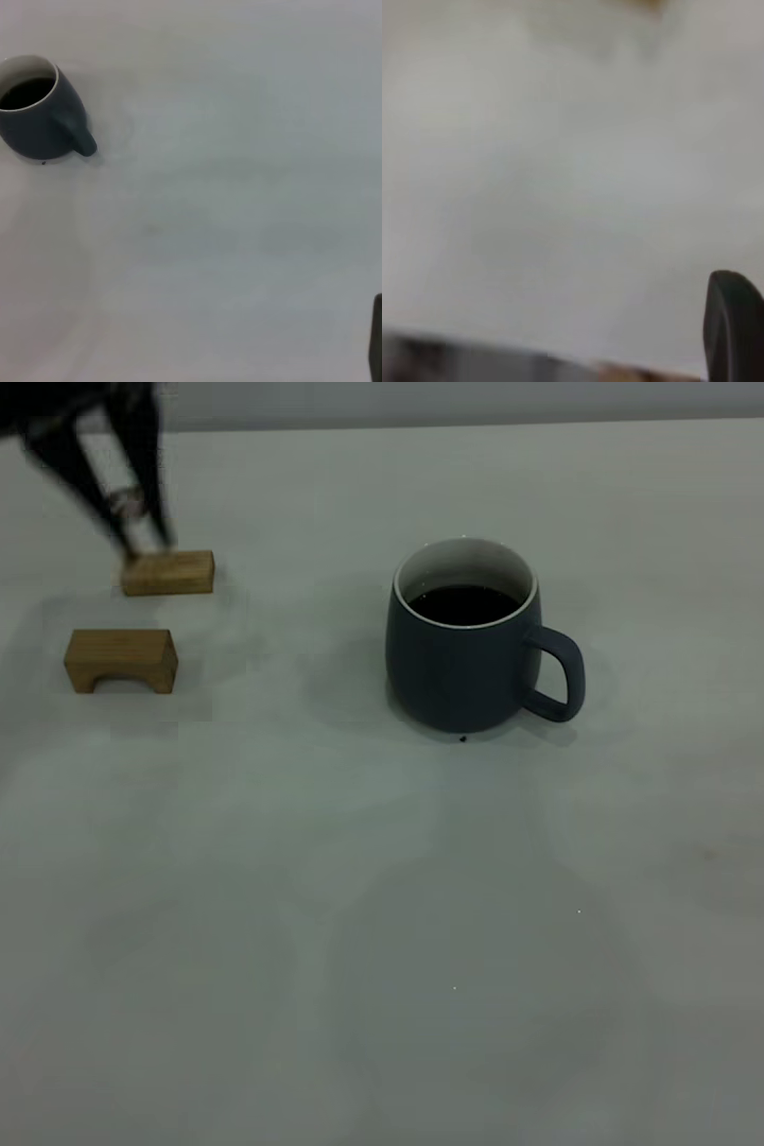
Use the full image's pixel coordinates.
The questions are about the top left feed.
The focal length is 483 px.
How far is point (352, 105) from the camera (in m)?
0.604
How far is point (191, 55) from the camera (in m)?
0.641
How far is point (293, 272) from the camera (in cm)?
49.5
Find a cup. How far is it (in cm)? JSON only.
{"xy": [35, 120], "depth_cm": 50.1}
